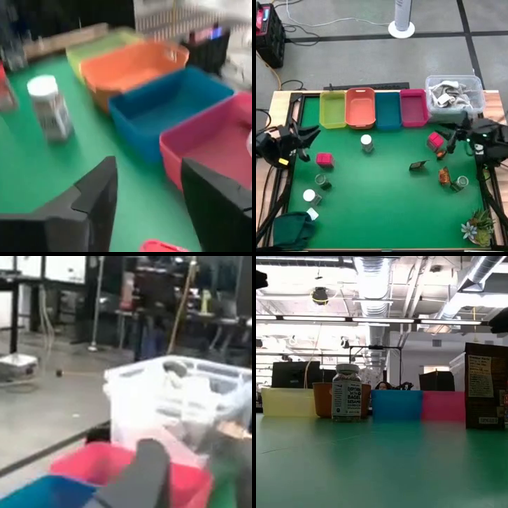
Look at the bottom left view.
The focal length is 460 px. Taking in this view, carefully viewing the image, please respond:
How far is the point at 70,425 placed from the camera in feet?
10.936

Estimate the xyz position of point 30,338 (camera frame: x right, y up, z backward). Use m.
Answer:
(-1.174, 0.534, -5.791)

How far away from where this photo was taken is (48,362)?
16.375 ft

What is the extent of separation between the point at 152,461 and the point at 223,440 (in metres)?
0.585

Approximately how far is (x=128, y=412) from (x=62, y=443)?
2416 mm

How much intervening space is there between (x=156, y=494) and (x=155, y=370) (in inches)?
23.45

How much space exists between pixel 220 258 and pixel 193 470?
4216 mm

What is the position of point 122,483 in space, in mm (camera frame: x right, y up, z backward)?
(0, -18, -80)

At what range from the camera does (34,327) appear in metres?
5.799

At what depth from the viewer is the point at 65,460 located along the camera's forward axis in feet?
1.940

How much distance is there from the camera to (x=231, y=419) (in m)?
0.649

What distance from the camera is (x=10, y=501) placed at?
50.1 centimetres

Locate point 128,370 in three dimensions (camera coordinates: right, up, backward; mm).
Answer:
(4, 17, -673)

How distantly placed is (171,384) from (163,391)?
0.051 meters

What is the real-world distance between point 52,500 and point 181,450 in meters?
0.180

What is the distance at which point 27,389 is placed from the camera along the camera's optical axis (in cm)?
411.2

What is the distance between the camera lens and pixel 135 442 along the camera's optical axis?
2.124 ft

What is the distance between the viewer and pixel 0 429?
3121 millimetres
